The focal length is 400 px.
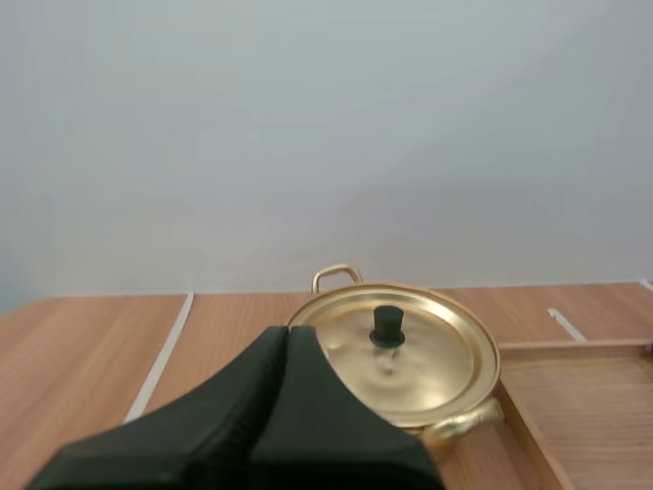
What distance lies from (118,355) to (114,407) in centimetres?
7.5

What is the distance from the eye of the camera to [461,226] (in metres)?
0.497

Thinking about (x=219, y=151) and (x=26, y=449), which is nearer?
(x=26, y=449)

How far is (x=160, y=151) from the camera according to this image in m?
0.439

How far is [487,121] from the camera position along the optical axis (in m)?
0.443

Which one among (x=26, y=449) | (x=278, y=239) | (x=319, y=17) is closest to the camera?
(x=26, y=449)

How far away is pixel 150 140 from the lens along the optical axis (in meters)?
0.433

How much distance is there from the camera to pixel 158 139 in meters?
0.433

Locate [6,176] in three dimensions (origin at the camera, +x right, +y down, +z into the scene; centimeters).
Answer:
(-36.8, -7.6, 44.2)

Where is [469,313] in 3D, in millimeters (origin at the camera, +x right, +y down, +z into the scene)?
(118, 61, 344)

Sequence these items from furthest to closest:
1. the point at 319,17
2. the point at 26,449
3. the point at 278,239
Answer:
the point at 278,239
the point at 319,17
the point at 26,449

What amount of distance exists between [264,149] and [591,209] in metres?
0.410

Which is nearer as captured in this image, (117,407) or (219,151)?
(117,407)

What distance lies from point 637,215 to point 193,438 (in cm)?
60.9

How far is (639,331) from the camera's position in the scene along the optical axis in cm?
44.5

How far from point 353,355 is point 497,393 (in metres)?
0.145

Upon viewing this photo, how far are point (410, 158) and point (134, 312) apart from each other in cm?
37.8

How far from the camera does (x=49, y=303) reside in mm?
494

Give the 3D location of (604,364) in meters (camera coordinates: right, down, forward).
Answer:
(0.263, 0.118, 0.381)

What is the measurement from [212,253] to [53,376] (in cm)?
20.3

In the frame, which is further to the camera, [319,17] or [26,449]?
[319,17]

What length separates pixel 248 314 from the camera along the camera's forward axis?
47.5cm

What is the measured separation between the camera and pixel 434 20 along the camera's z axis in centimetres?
39.5
